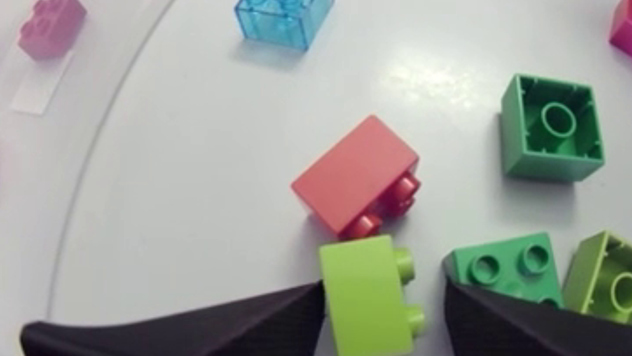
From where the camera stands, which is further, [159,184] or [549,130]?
[159,184]

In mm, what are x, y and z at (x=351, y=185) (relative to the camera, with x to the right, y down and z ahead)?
(10, 2, 105)

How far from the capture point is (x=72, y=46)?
18.6cm

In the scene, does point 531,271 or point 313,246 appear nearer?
point 531,271

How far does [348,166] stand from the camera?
0.107 m

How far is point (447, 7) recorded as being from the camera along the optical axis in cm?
16.1

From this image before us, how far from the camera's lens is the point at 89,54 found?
18.0cm

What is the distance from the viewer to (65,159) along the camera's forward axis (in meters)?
0.157

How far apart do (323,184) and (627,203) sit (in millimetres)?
120

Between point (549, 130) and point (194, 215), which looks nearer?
point (549, 130)

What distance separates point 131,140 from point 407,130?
11.5 centimetres

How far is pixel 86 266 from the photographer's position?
0.142 metres

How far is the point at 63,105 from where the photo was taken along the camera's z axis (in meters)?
0.170

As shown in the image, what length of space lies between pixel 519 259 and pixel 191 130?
129 millimetres

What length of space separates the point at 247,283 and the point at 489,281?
0.259 ft

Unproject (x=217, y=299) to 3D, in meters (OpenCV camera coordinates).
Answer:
(-0.035, 0.041, 0.131)

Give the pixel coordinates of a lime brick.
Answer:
(370,304)

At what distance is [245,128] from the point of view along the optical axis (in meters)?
0.152
